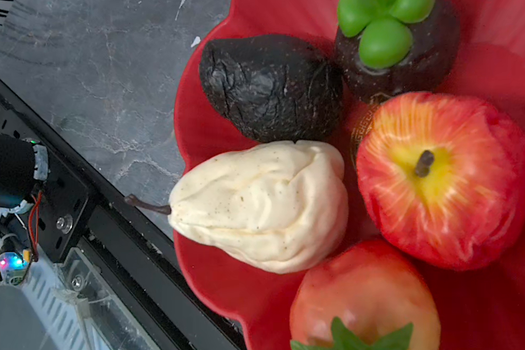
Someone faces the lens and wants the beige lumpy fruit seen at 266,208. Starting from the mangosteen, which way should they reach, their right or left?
right
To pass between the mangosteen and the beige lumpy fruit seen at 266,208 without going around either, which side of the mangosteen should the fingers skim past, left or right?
left
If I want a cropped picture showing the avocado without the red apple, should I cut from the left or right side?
right
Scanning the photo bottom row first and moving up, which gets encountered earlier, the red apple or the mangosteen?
the red apple
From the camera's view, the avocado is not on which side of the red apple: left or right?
right
